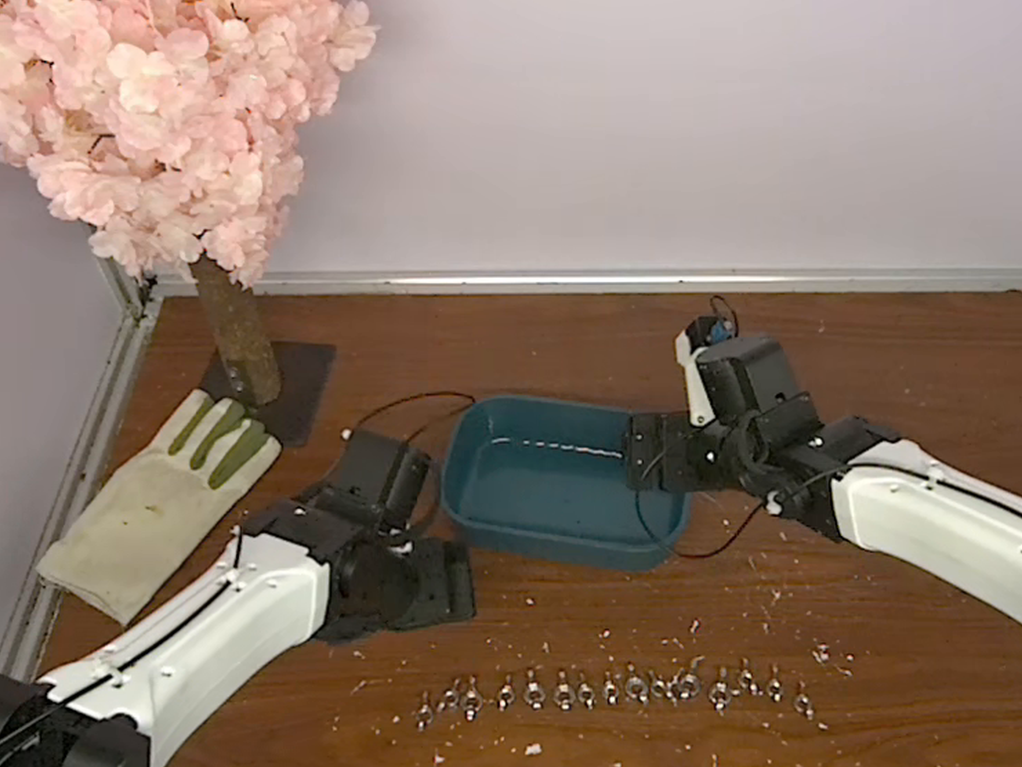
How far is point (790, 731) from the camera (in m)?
0.89
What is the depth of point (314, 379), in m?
1.15
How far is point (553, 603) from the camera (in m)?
0.96
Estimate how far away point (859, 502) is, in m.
0.63
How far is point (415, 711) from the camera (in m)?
0.90
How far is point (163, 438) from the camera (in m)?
1.09
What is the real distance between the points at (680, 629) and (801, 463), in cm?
33.5
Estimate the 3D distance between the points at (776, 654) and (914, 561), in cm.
34.5
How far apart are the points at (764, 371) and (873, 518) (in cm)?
13.5
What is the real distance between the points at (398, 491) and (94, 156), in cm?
33.2
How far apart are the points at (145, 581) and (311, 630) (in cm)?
44.3
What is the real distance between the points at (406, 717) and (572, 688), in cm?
15.0
